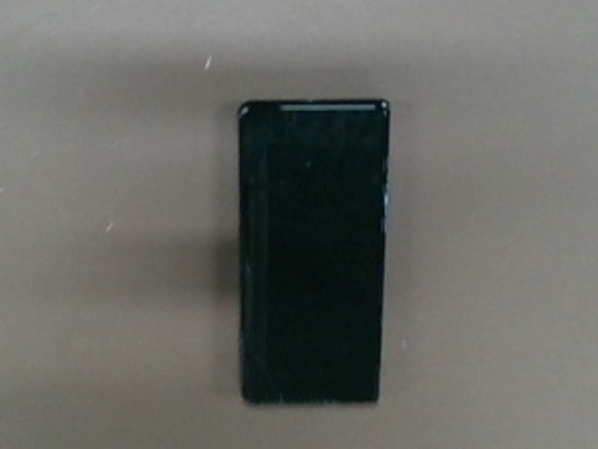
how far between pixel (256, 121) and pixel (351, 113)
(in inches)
Around 1.8 inches.
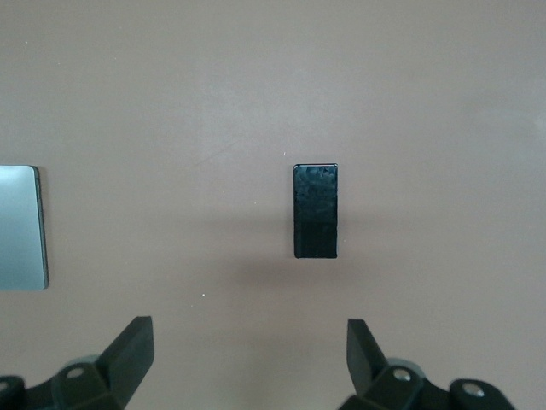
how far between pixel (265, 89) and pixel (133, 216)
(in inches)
Around 12.0 inches.
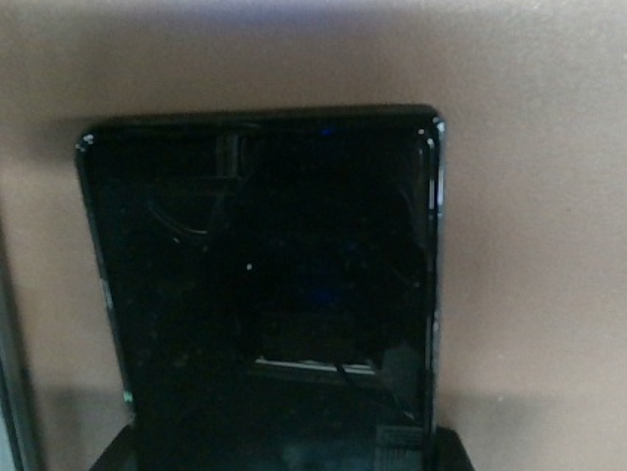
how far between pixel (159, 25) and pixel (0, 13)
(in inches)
Around 1.2 inches.
